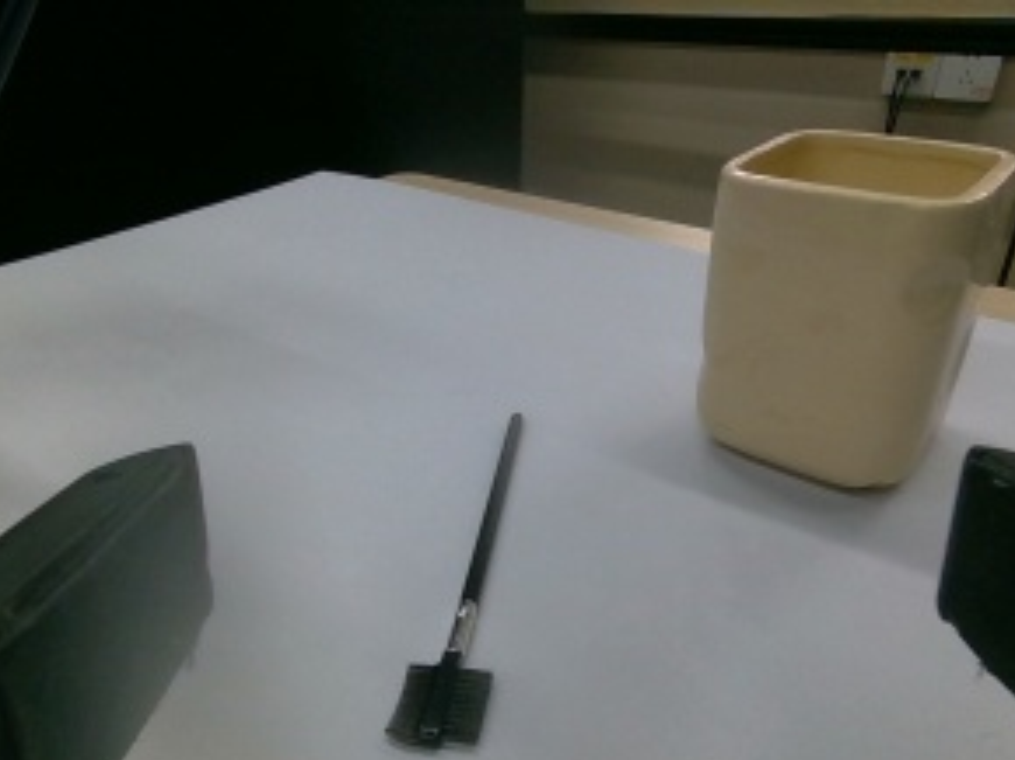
[request] Would the cup go between two walls 10 cm apart?
[reply] yes
[request] The cup length?
[reply] ~13.4 cm
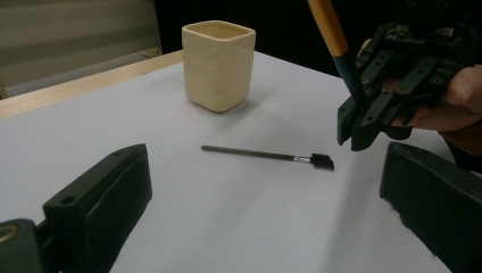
[request] Would the cream square cup go between two walls 20 cm apart?
[reply] yes
[request] The cream square cup length?
[reply] ~14.0 cm
